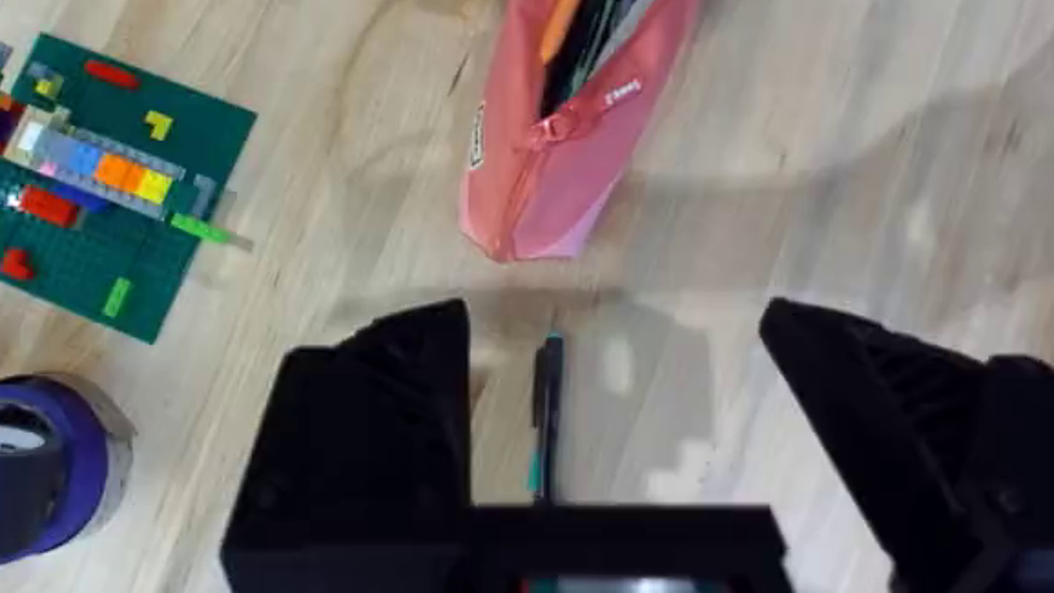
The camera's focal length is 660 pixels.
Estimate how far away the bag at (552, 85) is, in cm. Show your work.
Real size ≈ 8.6 cm
Edge pixels: (491, 69), (652, 112)
Apparent size = √((652 - 491)² + (112 - 69)²) = 167 px
Depth = focal length · real size / apparent size = 660 · 8.6 / 167 = 34.0 cm
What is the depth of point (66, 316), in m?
0.421
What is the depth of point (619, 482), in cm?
39.4
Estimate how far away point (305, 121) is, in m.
0.432
